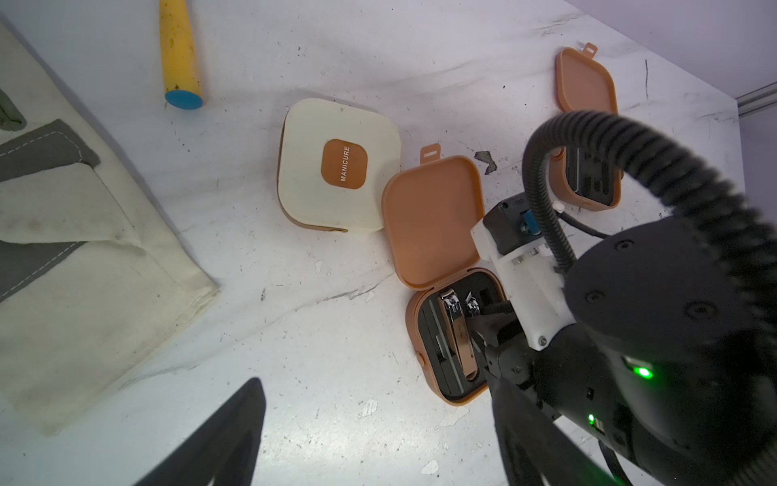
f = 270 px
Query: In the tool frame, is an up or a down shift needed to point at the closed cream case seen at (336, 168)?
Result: up
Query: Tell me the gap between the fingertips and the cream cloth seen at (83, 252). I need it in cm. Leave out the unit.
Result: 24.2
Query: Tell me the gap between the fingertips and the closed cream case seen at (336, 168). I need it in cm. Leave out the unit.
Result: 18.6
